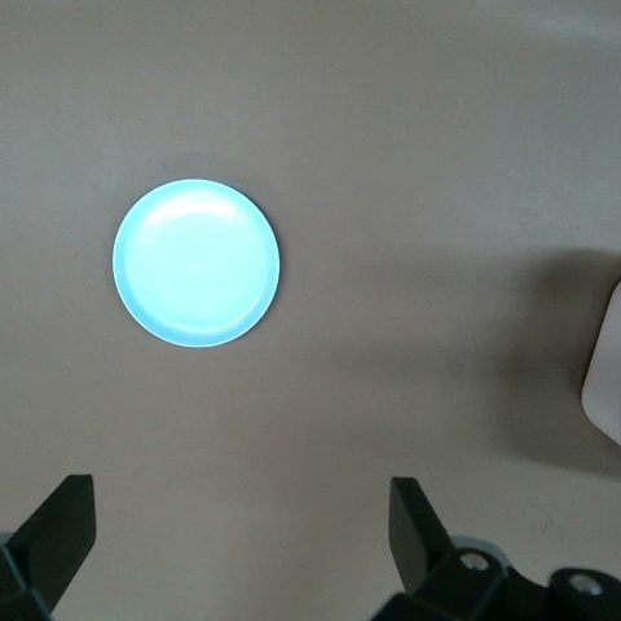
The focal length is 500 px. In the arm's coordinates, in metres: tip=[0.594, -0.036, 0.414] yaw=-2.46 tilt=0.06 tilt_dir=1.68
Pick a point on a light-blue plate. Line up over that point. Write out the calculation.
Light-blue plate: pixel (196, 246)
Going straight down, the gripper lands at: (276, 318)
Offset right in the picture ≈ -0.088 m
Offset up in the picture ≈ 0.085 m
Picture right, in the arm's axes = (cos(yaw), sin(yaw)) = (cos(-2.46), sin(-2.46)) = (-0.777, -0.630)
Picture up, in the arm's axes = (-sin(yaw), cos(yaw)) = (0.630, -0.777)
Move = offset right × picture right + offset up × picture up = -0.088 × (-0.777, -0.630) + 0.085 × (0.630, -0.777) = (0.122, -0.011) m
Target = tip + move = (0.594, -0.036) + (0.122, -0.011) = (0.716, -0.047) m
Length of the move = √(0.122² + (-0.011)²) = 0.122 m
Lined up before moving (within 0.02 m)? 0.122 ≥ 0.02, so no
